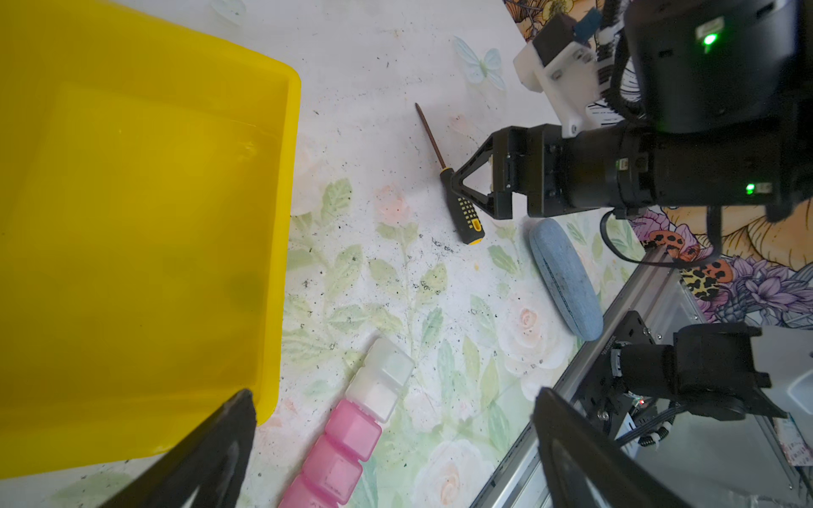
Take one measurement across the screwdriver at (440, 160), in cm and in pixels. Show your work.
True span ≈ 17.8 cm
Edges: (418, 104), (475, 243)
Apparent span = √((475 - 418)² + (243 - 104)²) = 150 px
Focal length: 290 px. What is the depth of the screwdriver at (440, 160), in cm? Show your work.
Distance = focal length · true span / apparent span = 290 · 17.8 / 150 = 34.4 cm
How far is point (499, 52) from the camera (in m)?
0.463
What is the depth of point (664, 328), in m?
0.461
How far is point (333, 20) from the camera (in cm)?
33.7
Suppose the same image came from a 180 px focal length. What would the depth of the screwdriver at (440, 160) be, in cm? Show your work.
Distance = focal length · true span / apparent span = 180 · 17.8 / 150 = 21.4 cm
